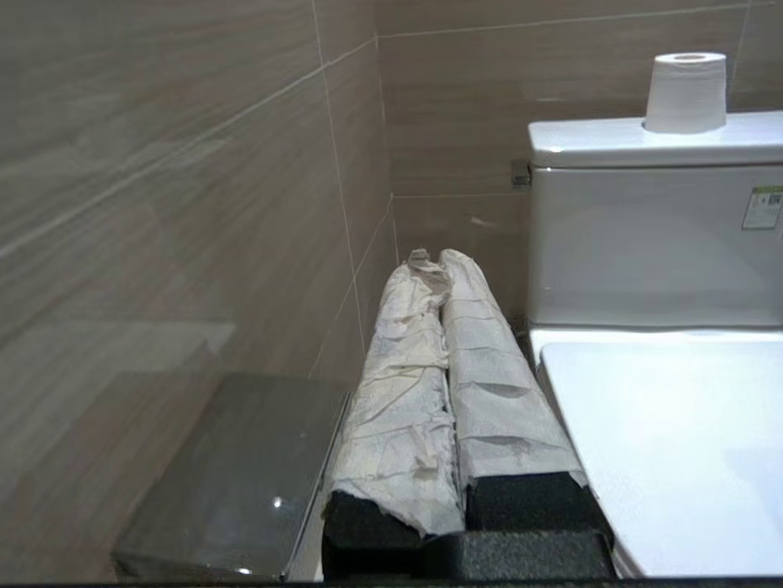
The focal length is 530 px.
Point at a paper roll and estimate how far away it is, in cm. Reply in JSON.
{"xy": [688, 76], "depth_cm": 70.4}
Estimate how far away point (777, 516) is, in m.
0.548
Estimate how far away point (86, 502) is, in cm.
28.7
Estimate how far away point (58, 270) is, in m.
0.262
